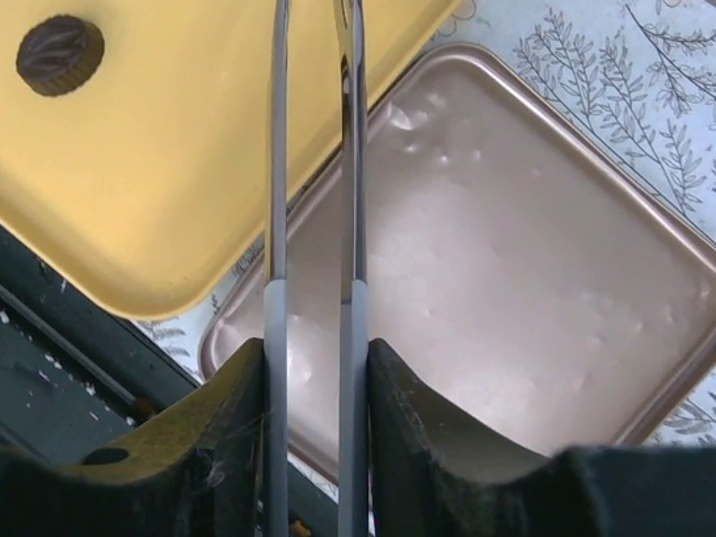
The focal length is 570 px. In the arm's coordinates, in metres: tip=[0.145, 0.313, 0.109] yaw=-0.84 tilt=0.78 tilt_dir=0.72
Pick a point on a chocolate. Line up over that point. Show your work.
Chocolate: at (60, 53)
Going straight down, the gripper lands at: (316, 301)
Offset right in the image ~ -0.100 m
Offset up in the image ~ 0.101 m
Image right, in the arm's axes = (cos(yaw), sin(yaw)) = (cos(-0.84), sin(-0.84)) = (0.667, -0.745)
Image up, in the arm's axes = (-sin(yaw), cos(yaw)) = (0.745, 0.667)
Move = offset right * image right + offset up * image up = -0.100 * (0.667, -0.745) + 0.101 * (0.745, 0.667) = (0.009, 0.142) m
Target = tip + move = (0.145, 0.313) + (0.009, 0.142) = (0.154, 0.455) m
Length of the move = sqrt(0.009**2 + 0.142**2) = 0.142 m
Lined up before moving (within 0.02 m)? 0.142 >= 0.02, so no
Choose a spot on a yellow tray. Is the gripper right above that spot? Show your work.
Yellow tray: at (114, 170)
Going straight down, the gripper lands at: (316, 301)
Offset right in the image ~ -0.085 m
Offset up in the image ~ 0.058 m
Image right, in the arm's axes = (cos(yaw), sin(yaw)) = (cos(-0.84), sin(-0.84)) = (0.667, -0.745)
Image up, in the arm's axes = (-sin(yaw), cos(yaw)) = (0.745, 0.667)
Move = offset right * image right + offset up * image up = -0.085 * (0.667, -0.745) + 0.058 * (0.745, 0.667) = (-0.013, 0.102) m
Target = tip + move = (0.145, 0.313) + (-0.013, 0.102) = (0.132, 0.415) m
Length of the move = sqrt((-0.013)**2 + 0.102**2) = 0.103 m
Lined up (within 0.02 m)? 0.103 >= 0.02, so no
